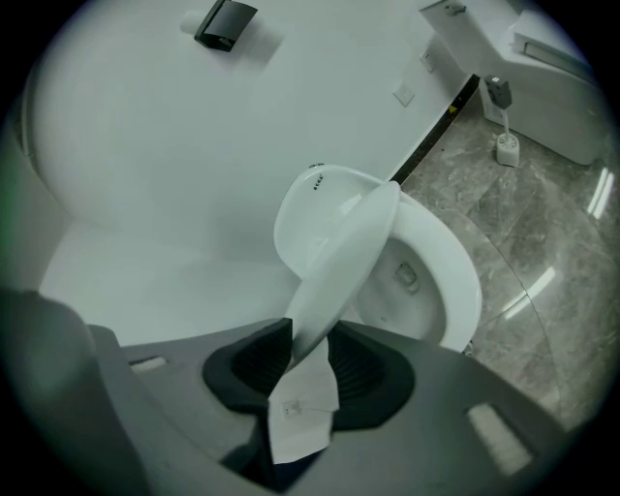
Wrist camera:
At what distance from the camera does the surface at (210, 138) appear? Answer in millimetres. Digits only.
436
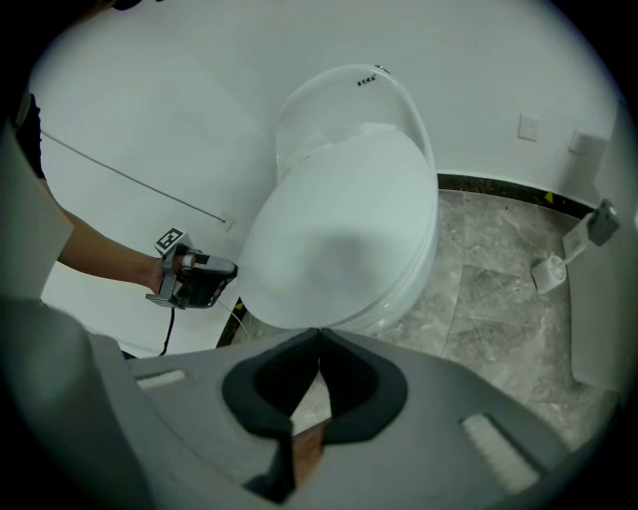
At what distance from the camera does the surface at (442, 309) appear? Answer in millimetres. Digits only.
411
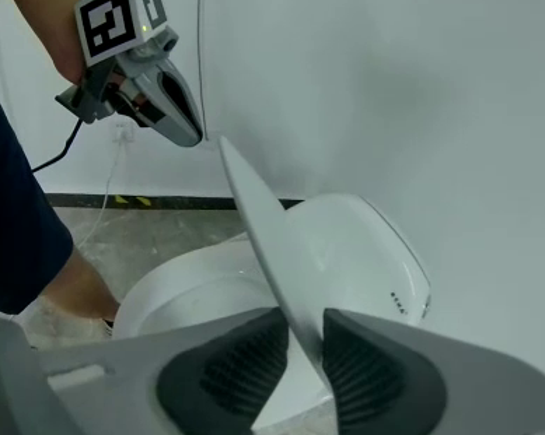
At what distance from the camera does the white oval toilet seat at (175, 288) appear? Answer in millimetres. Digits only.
417
